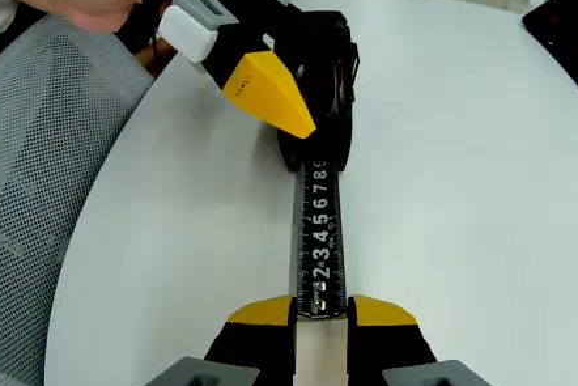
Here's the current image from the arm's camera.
Prompt: How much jaw opening does the numbered black blade require (cm)?
Response: Best guess: 2.1 cm.

Prompt: Where along the depth axis is the numbered black blade, counting from the camera (cm)?
Response: The depth is 12.0 cm.

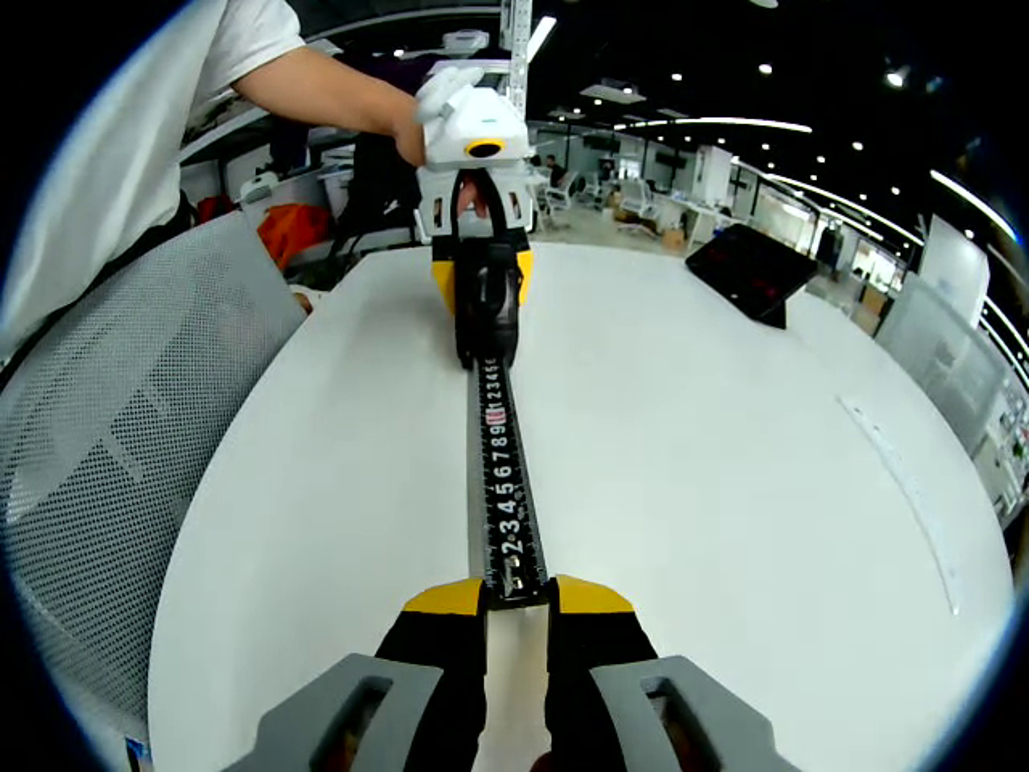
Prompt: Where along the depth axis is the numbered black blade, counting from the camera (cm)?
Response: The depth is 11.9 cm.

